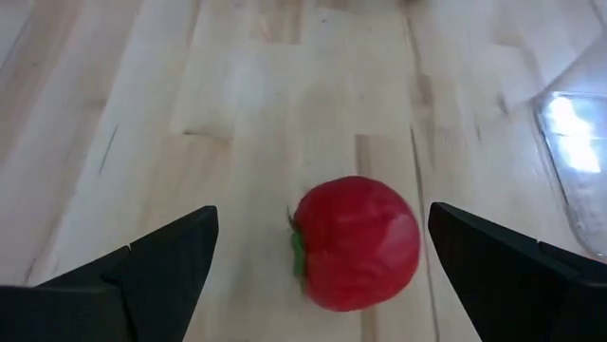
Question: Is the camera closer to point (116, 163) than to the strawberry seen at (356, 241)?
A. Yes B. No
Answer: B

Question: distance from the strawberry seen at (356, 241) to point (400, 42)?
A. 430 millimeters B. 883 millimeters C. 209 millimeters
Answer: C

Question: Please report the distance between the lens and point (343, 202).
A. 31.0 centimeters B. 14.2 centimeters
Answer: B

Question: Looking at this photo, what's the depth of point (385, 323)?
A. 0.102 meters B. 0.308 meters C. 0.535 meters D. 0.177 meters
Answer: D

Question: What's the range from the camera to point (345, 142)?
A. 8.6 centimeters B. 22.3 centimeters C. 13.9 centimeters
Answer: B

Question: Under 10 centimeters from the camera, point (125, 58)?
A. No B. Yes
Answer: A

